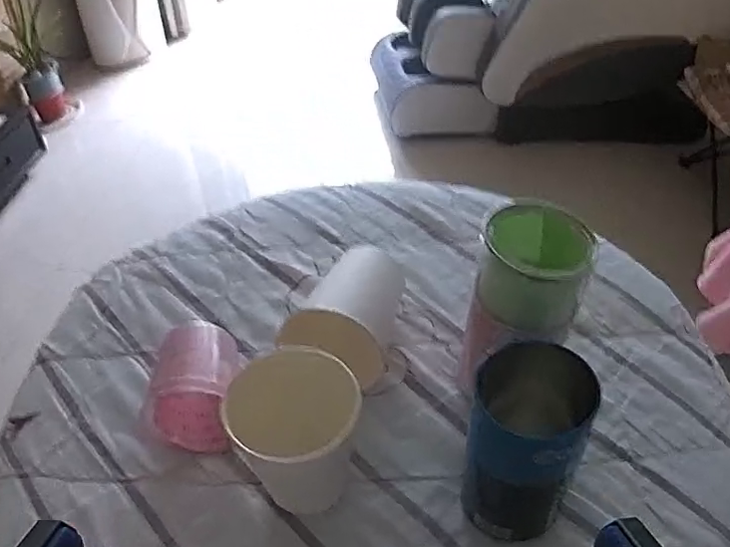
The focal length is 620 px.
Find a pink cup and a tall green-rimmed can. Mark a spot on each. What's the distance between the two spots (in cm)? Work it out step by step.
Pink cup: at (194, 385), depth ≈ 36.4 cm
Tall green-rimmed can: at (533, 279), depth ≈ 31.4 cm
Difference across the image ≈ 19.9 cm
Depth difference = 36.4 - 31.4 = 5.0 cm
Straight-line distance = √(difference across the image² + depth difference²) = √(19.9² + 5.0²) = 20.5 cm
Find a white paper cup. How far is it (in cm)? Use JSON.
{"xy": [294, 428], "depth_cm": 32.8}
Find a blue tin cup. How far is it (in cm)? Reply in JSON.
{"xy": [528, 439], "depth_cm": 27.5}
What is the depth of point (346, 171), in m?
1.80
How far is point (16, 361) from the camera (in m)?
1.41
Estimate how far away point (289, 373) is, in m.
0.34
